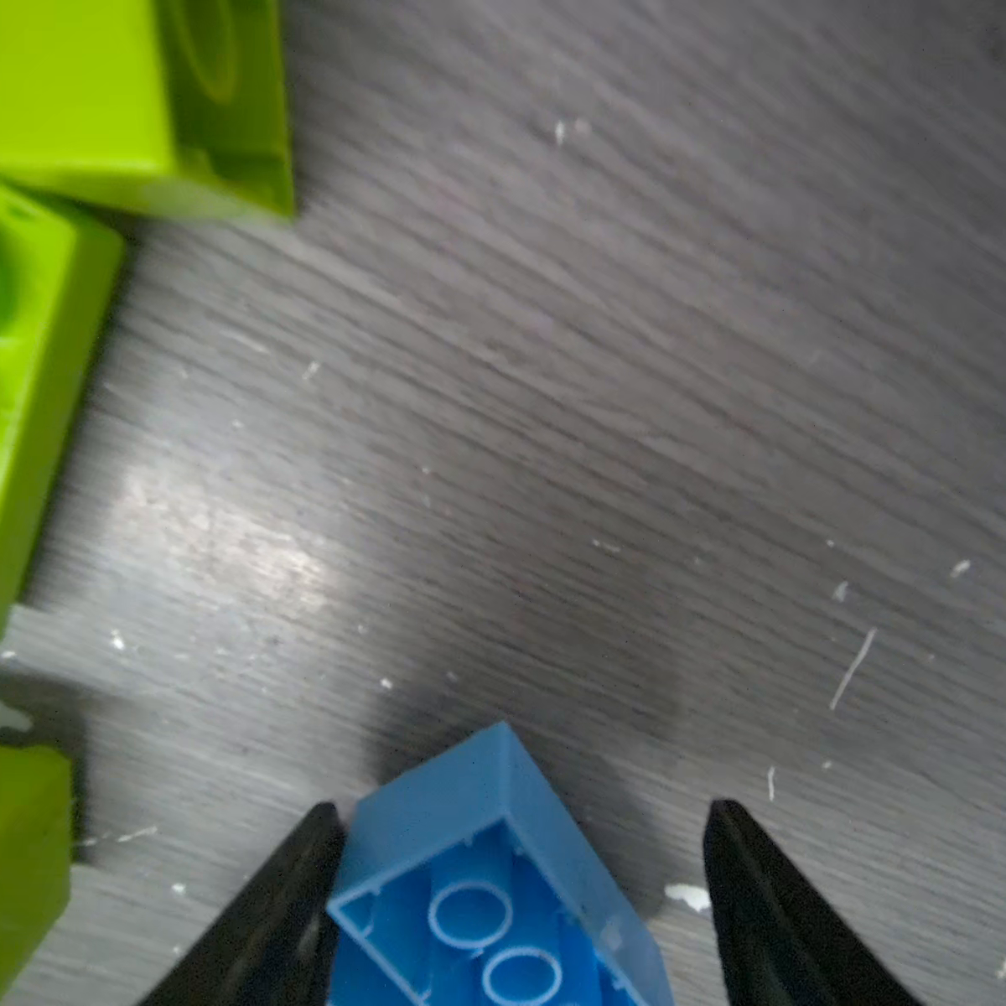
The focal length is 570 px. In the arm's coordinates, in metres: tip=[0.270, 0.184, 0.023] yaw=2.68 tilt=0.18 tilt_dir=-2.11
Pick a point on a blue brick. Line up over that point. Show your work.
Blue brick: at (484, 870)
Going straight down, the gripper lands at: (523, 830)
Error right in the image ~ -0.006 m
Error up in the image ~ 0.004 m
Image right, in the arm's axes = (cos(yaw), sin(yaw)) = (cos(2.68), sin(2.68)) = (-0.895, 0.445)
Image up, in the arm's axes = (-sin(yaw), cos(yaw)) = (-0.445, -0.895)
Move = error right * image right + error up * image up = -0.006 * (-0.895, 0.445) + 0.004 * (-0.445, -0.895) = (0.004, -0.006) m
New position = tip + move = (0.270, 0.184) + (0.004, -0.006) = (0.274, 0.178) m
Distance to move = sqrt(0.004**2 + (-0.006)**2) = 0.007 m
Lined up before moving (within 0.02 m)? 0.007 < 0.02, so yes
